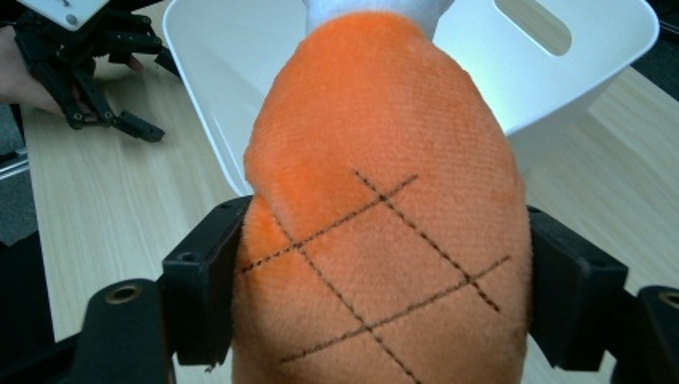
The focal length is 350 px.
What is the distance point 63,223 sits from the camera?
0.310 meters

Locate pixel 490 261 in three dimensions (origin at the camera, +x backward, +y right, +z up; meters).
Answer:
(-0.067, 0.029, -0.014)

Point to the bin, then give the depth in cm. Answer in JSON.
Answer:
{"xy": [561, 72], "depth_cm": 26.6}

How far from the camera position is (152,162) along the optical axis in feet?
1.104

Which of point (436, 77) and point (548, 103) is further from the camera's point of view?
point (548, 103)

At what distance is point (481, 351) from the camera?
67mm

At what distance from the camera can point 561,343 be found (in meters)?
0.070

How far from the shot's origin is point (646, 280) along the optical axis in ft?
0.893

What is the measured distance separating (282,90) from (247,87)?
241 mm

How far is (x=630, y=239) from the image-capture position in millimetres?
287

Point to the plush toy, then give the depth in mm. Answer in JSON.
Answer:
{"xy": [385, 208], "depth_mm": 66}

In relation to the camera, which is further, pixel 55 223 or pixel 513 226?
pixel 55 223

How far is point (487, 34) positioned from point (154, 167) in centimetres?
33.4

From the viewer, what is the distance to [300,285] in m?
0.068

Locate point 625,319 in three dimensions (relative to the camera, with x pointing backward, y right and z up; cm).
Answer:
(-6.5, 5.3, -2.4)

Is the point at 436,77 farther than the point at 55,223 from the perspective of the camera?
No

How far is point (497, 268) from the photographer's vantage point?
67 mm

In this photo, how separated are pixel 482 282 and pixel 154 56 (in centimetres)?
44.7
